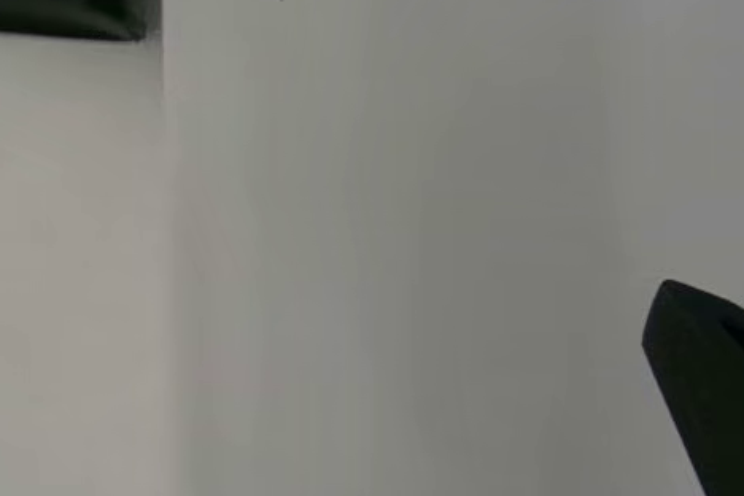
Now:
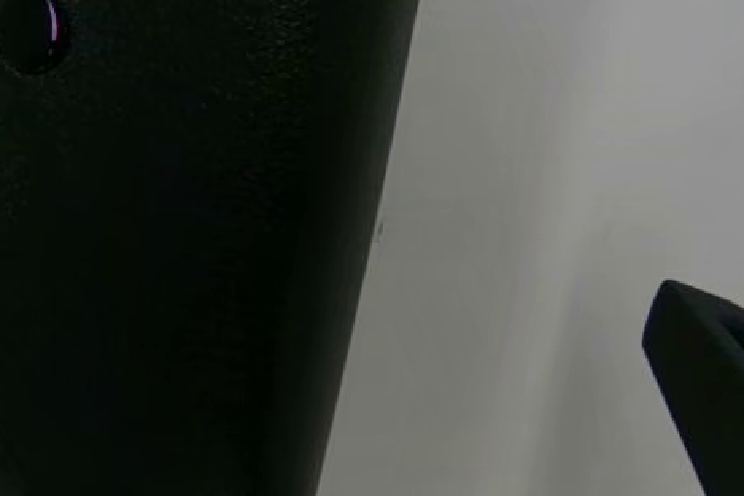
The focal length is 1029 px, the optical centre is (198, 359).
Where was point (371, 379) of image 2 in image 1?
out of view
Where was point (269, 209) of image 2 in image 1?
out of view
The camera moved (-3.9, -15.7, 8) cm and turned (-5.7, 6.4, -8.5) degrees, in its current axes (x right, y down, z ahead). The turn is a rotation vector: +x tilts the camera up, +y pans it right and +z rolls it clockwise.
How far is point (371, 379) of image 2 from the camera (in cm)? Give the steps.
Same point in image 1: out of view, so can't triangulate
Depth ≈ 18.0 cm
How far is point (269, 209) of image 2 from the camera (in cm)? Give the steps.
Same point in image 1: out of view, so can't triangulate
Depth ≈ 12.7 cm
